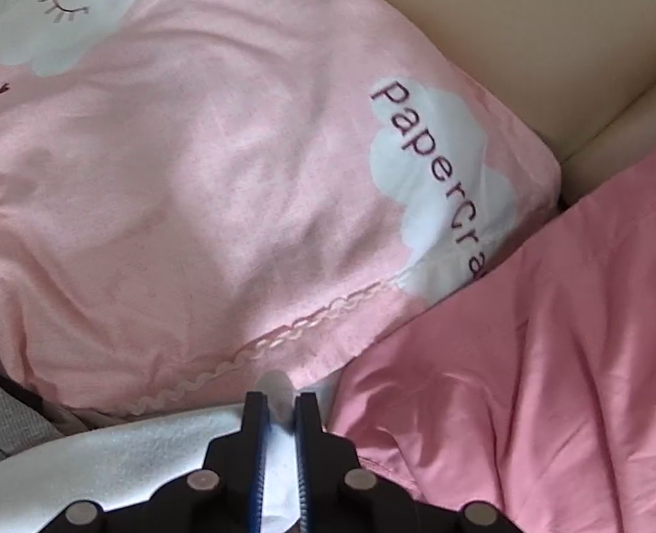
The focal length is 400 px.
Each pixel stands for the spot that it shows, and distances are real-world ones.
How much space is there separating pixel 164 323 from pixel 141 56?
0.18 meters

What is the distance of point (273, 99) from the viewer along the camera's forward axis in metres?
0.23

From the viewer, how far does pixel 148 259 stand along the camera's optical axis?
0.657ft

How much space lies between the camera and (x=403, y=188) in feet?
0.80

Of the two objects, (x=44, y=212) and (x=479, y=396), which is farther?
(x=479, y=396)

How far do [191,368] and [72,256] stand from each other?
0.299ft

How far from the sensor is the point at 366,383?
0.741ft

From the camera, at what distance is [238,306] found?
0.21m

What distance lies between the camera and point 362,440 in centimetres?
21.2

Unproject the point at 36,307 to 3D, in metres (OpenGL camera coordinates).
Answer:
(-0.154, -0.019, -0.168)

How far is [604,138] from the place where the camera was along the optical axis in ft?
0.82

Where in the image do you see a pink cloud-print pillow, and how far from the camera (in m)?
[189, 142], 0.212 m

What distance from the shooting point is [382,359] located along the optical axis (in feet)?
0.78

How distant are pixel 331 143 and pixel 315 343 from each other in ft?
0.39

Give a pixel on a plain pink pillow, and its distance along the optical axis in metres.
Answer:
(606, 368), 0.170 metres

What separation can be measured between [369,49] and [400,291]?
0.554ft

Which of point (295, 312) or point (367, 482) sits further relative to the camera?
point (295, 312)

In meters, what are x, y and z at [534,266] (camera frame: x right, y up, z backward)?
(0.128, 0.002, -0.221)

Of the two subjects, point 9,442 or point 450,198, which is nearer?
point 9,442
